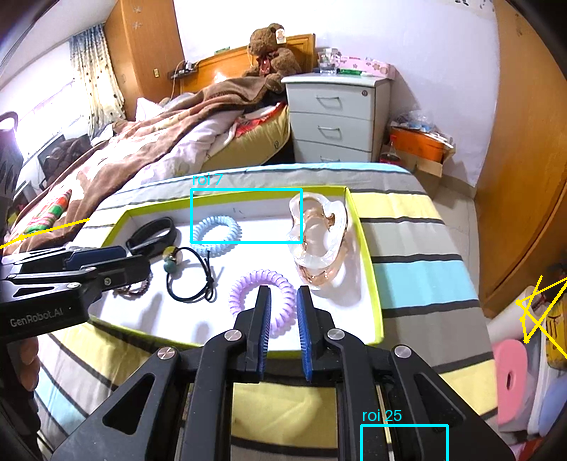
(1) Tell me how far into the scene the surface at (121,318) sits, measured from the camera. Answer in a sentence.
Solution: The image puts the surface at (121,318) at a depth of 16.1 centimetres.
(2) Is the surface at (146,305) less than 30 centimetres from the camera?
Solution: yes
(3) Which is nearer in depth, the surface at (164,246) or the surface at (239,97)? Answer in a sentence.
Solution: Of the surface at (164,246) and the surface at (239,97), the camera is closer to the surface at (164,246).
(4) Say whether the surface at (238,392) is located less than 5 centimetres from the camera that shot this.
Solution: no
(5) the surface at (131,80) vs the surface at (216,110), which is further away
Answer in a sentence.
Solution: Out of the surface at (131,80) and the surface at (216,110), the one further from the camera is the surface at (131,80).
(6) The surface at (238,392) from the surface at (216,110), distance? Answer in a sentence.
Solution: distance from the surface at (238,392) to the surface at (216,110) is roughly 90.7 centimetres
